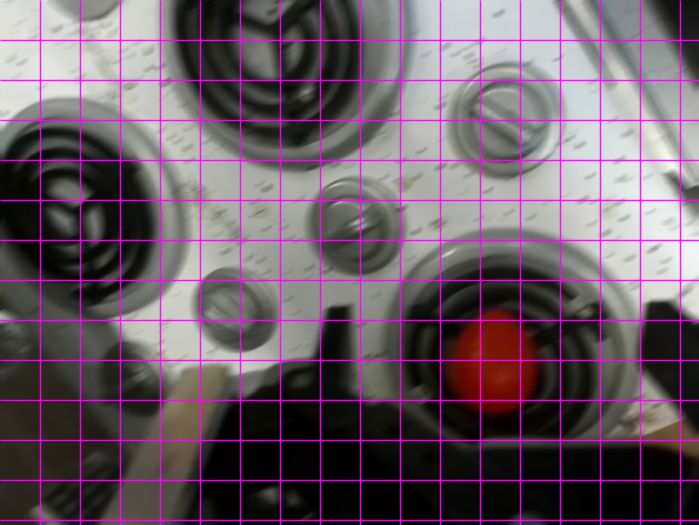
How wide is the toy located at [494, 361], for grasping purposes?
Around 48 mm across.
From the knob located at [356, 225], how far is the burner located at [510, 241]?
approx 81 mm
